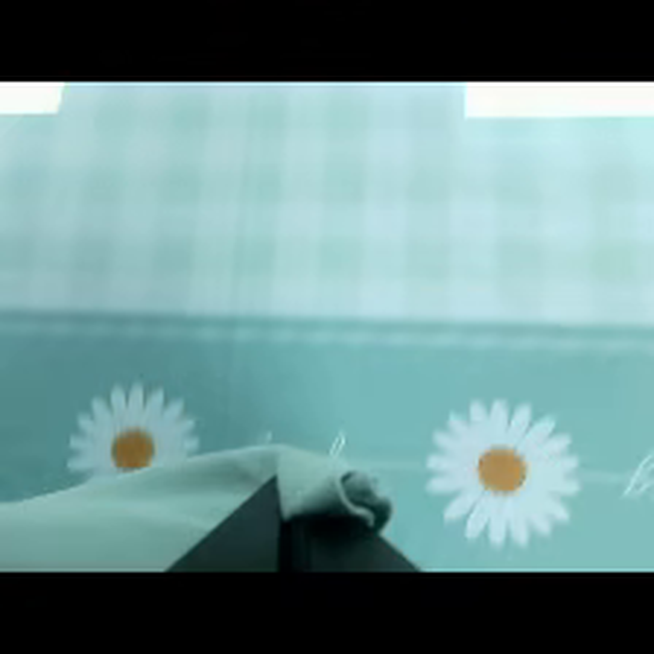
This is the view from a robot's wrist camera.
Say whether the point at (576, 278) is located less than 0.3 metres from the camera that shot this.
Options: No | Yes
No
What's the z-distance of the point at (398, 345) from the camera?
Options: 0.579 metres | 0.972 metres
0.579 metres
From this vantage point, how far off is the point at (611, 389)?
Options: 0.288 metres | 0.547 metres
0.547 metres
